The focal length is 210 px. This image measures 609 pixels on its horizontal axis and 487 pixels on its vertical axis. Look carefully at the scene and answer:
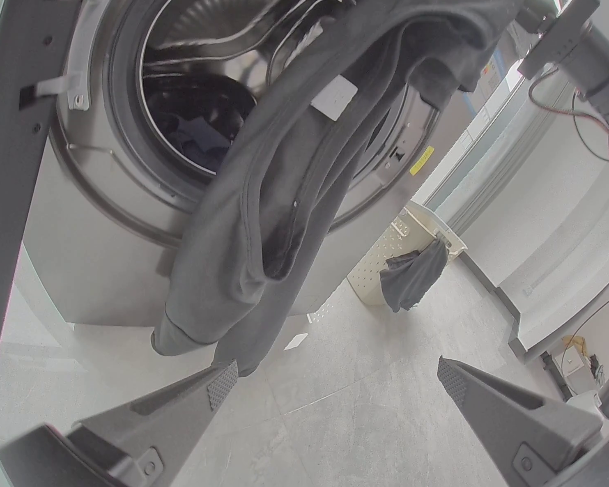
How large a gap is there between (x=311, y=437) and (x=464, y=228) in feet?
8.20

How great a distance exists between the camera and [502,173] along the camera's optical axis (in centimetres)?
147.2

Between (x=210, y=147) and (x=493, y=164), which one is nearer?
(x=210, y=147)

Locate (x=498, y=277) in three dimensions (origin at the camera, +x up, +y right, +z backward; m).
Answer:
(-0.345, 2.058, -1.707)

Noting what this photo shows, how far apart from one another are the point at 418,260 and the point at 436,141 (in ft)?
1.19

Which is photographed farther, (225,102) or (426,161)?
(225,102)

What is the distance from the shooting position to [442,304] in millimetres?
1045

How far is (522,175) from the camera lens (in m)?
1.45

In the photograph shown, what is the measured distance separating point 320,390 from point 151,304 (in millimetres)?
395

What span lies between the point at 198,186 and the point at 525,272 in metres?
2.83

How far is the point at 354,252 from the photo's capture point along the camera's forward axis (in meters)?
0.45

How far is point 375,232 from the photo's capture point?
1.375 feet

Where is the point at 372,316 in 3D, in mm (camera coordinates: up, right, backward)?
(-261, 239, -707)

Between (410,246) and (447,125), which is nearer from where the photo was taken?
(447,125)

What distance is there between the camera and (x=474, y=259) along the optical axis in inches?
76.56

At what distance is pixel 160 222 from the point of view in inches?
9.98

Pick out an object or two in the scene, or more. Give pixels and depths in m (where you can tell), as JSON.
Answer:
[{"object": "laundry basket", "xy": [397, 249], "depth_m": 0.625}, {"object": "hanging garment", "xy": [284, 180]}]

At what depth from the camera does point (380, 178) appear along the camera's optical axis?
32.2 centimetres
